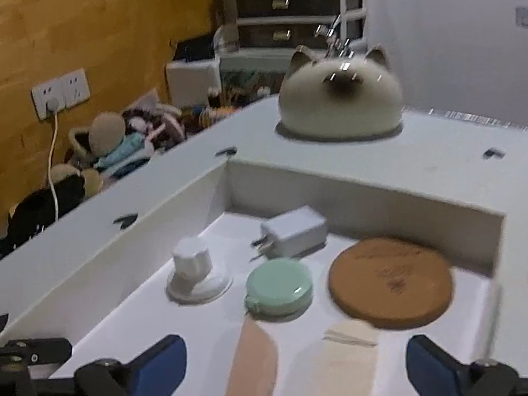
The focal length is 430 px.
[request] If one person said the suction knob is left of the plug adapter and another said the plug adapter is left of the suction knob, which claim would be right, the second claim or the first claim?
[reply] the first claim
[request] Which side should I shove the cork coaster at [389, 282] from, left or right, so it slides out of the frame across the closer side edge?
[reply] left
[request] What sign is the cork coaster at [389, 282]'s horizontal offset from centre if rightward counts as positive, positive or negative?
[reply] positive
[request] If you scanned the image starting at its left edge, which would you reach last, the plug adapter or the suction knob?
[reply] the plug adapter
